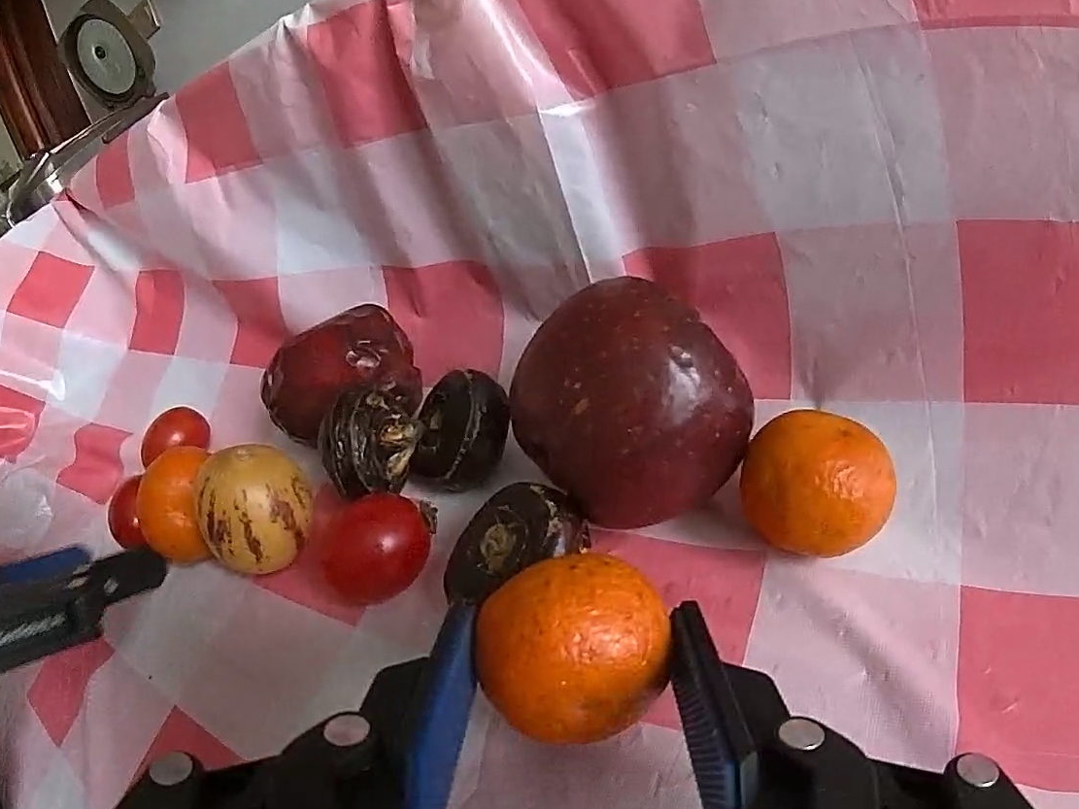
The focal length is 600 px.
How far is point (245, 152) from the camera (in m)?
0.212
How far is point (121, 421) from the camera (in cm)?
28.6
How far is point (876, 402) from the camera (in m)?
0.164
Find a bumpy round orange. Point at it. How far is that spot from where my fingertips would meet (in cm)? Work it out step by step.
Where the fingertips would meet: pixel (578, 637), depth ≈ 12.9 cm
Bumpy round orange: pixel (572, 647), depth ≈ 10.1 cm
Ahead = object depth - fingertip depth = 10.1 - 12.9 = -2.8 cm
Right of the fingertips ≈ -0.1 cm
Down from the fingertips ≈ -0.6 cm
Straight-line distance = sqrt(ahead^2 + right^2 + down^2) = sqrt((-2.8)^2 + (-0.1)^2 + (-0.6)^2) = 2.9 cm
